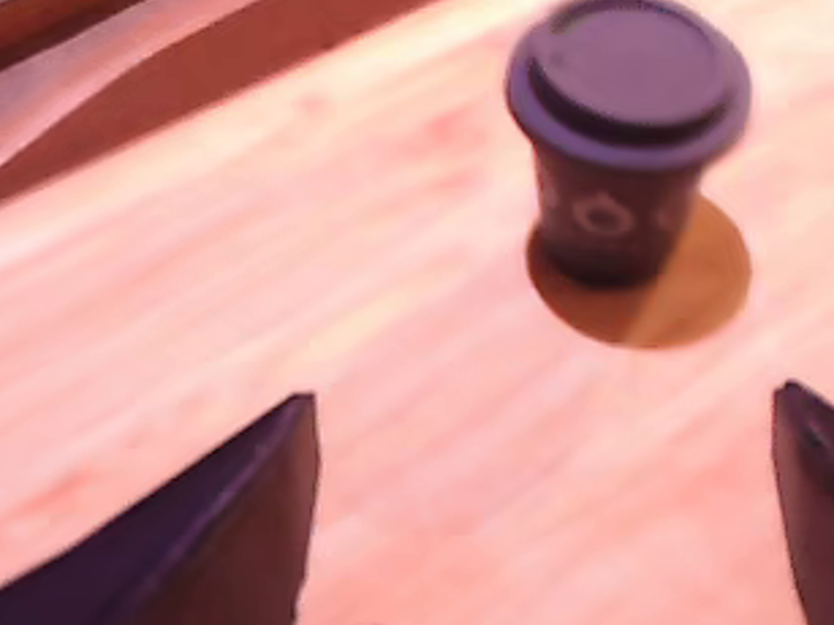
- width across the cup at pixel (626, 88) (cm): 3.2
